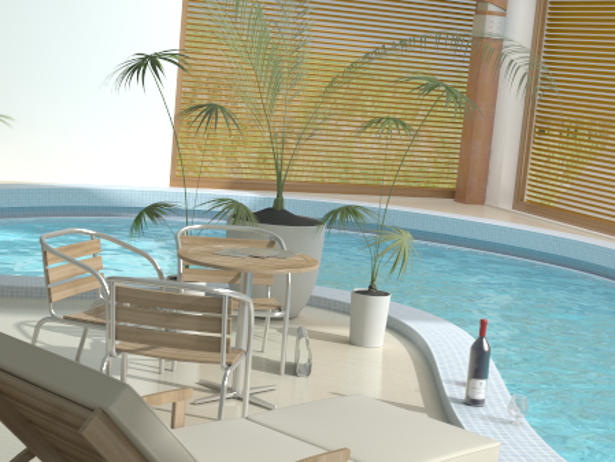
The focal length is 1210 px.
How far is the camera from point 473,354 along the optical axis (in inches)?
236

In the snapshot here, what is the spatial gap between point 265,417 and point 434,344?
312 cm

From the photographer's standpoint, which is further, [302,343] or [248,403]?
[302,343]

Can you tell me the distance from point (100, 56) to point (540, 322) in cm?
664

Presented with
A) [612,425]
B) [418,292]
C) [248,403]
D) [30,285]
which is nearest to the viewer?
[248,403]

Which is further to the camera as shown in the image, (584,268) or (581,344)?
(584,268)

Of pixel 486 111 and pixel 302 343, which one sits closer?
pixel 302 343

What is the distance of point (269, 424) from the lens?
14.0ft

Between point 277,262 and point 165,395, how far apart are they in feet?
6.25

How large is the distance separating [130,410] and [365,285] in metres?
7.95

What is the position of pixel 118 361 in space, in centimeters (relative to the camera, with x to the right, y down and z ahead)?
(-103, 71, 660)

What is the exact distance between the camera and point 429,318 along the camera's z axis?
8071 millimetres

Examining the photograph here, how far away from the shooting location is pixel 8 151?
14.0 m

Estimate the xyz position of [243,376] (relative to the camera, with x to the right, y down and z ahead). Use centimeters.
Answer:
(-32, 73, 608)

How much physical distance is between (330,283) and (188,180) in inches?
181

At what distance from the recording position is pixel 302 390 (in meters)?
6.35

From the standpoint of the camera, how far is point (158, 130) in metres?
14.6

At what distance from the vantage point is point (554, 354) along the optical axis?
8.87 meters

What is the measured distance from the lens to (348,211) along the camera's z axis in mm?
7710

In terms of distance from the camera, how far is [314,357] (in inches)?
279

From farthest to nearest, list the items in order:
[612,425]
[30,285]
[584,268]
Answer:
[584,268] → [30,285] → [612,425]

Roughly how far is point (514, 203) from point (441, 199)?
3.22 feet

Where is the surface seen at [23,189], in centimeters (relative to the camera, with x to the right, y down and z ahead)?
(-303, -44, 1304)
